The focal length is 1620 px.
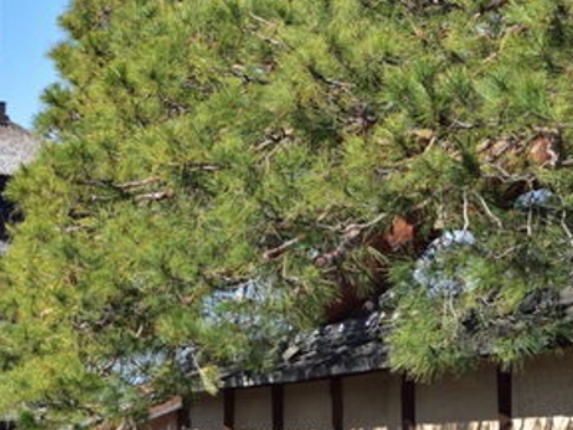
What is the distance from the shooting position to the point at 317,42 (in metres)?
9.57

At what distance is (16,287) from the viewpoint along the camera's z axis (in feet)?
44.0

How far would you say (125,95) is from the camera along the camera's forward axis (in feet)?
40.7

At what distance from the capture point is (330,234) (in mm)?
10579

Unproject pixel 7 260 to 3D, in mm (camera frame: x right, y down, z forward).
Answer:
(-2374, 384, 13763)

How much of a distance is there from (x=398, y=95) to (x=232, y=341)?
3457mm

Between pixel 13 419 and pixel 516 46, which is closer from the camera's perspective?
pixel 516 46

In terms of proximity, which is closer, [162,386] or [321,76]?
[321,76]

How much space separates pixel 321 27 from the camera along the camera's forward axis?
9.81 metres

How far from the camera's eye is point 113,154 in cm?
1260

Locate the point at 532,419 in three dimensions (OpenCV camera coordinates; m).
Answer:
(1.63, 1.36, 10.81)

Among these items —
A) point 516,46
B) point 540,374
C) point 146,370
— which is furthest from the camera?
point 146,370

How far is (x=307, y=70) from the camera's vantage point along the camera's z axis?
9.74 meters

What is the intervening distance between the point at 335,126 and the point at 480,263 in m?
1.27

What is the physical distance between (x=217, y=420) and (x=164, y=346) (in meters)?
3.70

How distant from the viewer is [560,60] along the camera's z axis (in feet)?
27.5

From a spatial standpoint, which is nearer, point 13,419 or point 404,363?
point 404,363

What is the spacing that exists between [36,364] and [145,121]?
2.09 meters

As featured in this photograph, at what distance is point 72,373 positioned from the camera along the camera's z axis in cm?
1235

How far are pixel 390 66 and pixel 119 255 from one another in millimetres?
3456

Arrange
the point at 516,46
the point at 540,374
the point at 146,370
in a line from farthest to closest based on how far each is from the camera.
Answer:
the point at 146,370, the point at 540,374, the point at 516,46

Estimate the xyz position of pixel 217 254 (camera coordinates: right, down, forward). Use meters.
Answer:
(-0.48, 0.27, 11.24)

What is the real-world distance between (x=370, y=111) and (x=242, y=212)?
1106mm
